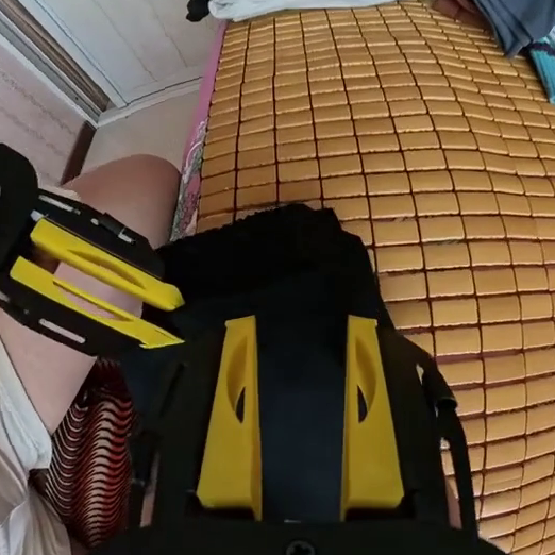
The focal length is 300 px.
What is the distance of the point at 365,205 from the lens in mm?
277

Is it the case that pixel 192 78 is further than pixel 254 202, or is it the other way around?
pixel 192 78

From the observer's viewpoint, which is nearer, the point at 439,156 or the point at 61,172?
the point at 439,156

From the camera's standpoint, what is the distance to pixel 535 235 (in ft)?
0.756

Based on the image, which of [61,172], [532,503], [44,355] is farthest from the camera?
[61,172]

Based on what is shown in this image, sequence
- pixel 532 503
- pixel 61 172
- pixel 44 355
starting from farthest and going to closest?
pixel 61 172 > pixel 44 355 > pixel 532 503

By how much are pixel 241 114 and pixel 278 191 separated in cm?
13.5

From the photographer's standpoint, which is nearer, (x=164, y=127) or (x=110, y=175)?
(x=110, y=175)

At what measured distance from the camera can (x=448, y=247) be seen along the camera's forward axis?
9.76 inches

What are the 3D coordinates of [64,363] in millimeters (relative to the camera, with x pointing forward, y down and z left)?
(299, 94, 262)

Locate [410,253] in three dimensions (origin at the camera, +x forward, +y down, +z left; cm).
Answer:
(25.5, -2.4, -12.1)

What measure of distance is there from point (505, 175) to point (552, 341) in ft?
0.591

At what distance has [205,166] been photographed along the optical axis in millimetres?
338

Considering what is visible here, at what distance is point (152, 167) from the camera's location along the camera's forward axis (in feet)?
1.186

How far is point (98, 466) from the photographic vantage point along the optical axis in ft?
1.140

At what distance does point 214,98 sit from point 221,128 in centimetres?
7.0

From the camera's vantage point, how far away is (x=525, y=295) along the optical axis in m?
0.221

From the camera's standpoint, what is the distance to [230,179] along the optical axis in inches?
12.68

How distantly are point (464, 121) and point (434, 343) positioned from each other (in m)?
0.260

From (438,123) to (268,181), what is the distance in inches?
8.05

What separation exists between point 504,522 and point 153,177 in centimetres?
55.2

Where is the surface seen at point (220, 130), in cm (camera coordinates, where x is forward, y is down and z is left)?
(35.0, -18.5, 7.3)

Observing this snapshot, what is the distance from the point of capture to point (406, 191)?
27.2 cm
